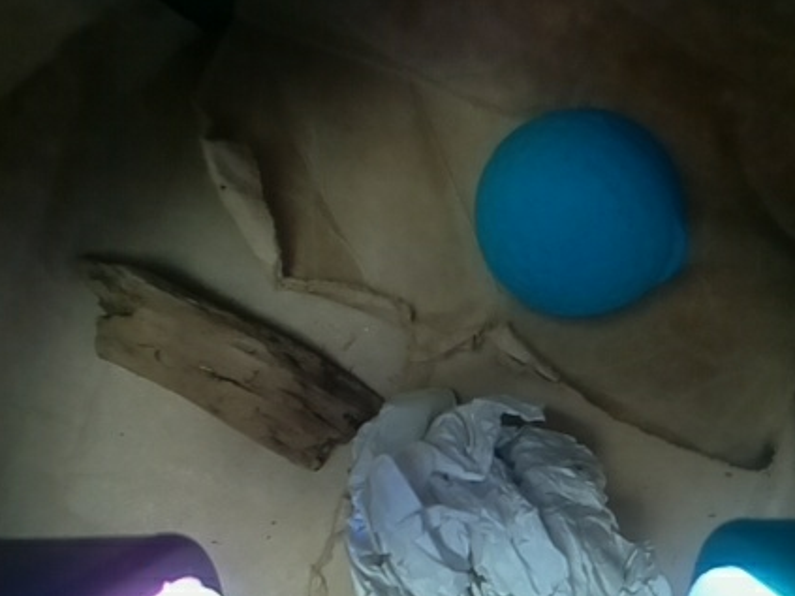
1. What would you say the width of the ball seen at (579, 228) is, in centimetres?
I'd estimate 3.9 centimetres.
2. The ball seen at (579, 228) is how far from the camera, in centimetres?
Estimated at 11.2 centimetres.
